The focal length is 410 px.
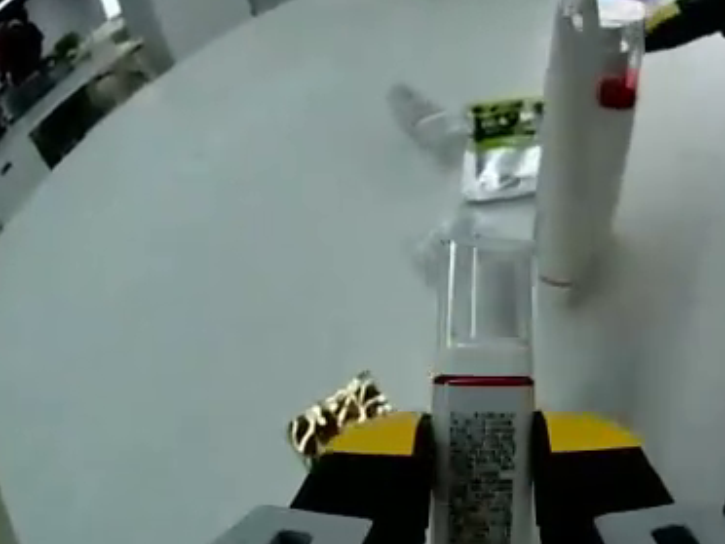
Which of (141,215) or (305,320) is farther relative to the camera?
(141,215)

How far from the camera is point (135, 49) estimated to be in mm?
1788

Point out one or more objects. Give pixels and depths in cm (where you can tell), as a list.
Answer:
- gold wrapper [340,422]
- tall white tube [579,164]: 14.3 cm
- clear labelled bottle [484,517]
- red-collared pump bottle [620,69]: 14.8 cm
- white table [232,242]: 36.1 cm

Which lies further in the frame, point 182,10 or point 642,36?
point 182,10

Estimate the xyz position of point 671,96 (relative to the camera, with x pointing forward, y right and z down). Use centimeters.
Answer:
(32.5, 32.7, -19.1)

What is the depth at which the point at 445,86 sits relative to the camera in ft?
1.423

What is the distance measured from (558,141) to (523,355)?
0.275 ft

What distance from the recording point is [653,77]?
0.355m

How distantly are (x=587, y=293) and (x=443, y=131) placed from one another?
190 millimetres

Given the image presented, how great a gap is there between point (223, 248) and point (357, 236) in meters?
0.131

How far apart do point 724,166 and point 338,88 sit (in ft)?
1.492

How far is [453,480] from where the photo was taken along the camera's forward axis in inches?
3.93

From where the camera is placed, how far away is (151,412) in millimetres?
275

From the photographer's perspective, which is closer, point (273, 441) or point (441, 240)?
point (273, 441)

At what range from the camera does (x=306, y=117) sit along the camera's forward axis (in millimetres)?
468

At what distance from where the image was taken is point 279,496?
21.5 centimetres

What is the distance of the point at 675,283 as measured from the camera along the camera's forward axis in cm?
21.1

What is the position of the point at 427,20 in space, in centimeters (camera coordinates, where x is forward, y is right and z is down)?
(60.7, 9.1, -42.8)
